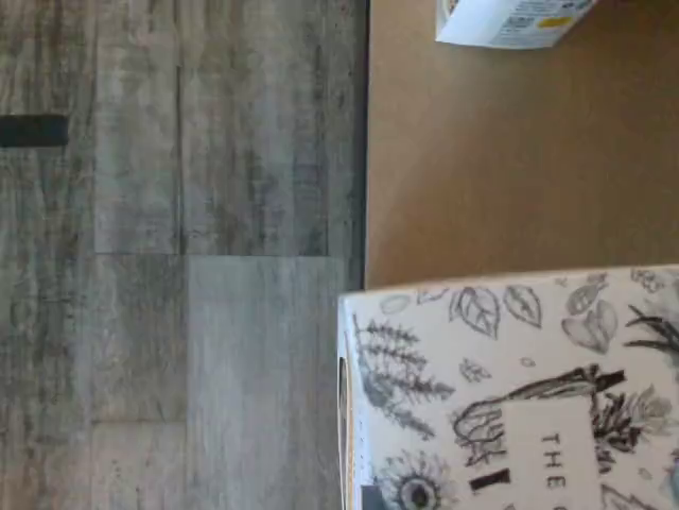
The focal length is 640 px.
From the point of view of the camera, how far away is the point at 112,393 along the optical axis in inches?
14.55

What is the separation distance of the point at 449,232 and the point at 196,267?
154mm

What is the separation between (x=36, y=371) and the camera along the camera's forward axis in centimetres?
36.8

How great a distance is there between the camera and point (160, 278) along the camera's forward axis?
373 millimetres

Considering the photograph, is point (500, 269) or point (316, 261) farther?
point (316, 261)

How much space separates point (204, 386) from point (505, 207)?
19.8cm

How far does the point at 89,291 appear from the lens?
37.0 cm

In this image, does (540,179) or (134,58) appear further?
(134,58)

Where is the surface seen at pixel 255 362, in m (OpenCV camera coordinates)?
(-0.055, 0.056, 0.376)

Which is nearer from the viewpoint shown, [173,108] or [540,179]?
[540,179]

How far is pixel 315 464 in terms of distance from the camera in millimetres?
377

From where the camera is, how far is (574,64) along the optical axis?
31.5cm

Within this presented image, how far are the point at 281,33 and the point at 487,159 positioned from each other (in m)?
0.15

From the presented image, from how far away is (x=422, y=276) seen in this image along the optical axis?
1.015 feet

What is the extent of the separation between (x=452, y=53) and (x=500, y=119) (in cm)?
3.9

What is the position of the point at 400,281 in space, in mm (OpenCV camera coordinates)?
(25, 7, 309)

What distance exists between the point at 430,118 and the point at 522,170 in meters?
0.05

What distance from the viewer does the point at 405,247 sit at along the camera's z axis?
0.31 m

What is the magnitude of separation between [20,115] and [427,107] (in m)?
0.23

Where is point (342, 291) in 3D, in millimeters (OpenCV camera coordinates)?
(-4, 15, 380)

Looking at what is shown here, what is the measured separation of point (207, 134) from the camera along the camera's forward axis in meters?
0.38
